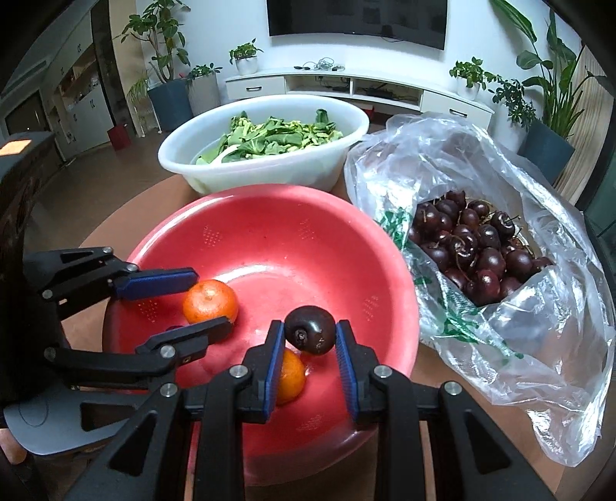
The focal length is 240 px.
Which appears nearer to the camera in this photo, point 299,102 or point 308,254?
point 308,254

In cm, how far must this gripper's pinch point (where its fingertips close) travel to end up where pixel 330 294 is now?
4.1

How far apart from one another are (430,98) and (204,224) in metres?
1.599

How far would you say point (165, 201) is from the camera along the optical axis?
228 mm

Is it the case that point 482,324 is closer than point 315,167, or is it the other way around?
point 482,324

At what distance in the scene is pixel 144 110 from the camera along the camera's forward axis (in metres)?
1.598

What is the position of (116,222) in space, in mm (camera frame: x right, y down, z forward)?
(-241, -58, 219)

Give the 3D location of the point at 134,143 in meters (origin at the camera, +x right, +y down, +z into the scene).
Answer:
(-1.823, -1.309, 1.713)

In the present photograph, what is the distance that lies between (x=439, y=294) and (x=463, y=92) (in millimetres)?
1694

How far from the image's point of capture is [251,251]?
0.182 m

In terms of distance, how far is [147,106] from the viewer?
1546 millimetres

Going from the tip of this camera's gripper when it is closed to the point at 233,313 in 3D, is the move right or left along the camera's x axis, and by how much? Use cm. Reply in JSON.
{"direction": "left", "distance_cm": 5.0}

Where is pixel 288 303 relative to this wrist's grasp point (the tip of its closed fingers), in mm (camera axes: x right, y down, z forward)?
(-16, -12, 36)

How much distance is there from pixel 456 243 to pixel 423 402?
0.434 ft

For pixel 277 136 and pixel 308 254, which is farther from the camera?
pixel 277 136

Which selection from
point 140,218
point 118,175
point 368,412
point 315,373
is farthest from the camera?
point 118,175

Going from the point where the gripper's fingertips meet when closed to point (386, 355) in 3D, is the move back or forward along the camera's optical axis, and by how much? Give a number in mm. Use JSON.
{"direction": "back", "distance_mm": 30}

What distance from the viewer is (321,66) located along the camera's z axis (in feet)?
4.088

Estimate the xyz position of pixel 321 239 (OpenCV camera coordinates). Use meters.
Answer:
(0.009, -0.020, 0.163)

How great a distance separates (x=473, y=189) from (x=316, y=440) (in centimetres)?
21.8

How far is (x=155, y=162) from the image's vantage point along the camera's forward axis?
1.347 m

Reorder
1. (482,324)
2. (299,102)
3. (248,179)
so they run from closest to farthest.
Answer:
(482,324) < (248,179) < (299,102)

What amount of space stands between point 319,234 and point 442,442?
5.54 inches

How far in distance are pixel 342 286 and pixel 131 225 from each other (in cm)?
24.0

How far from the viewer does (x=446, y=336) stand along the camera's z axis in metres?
0.111

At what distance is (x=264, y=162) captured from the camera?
147 millimetres

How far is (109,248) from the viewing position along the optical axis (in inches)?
4.39
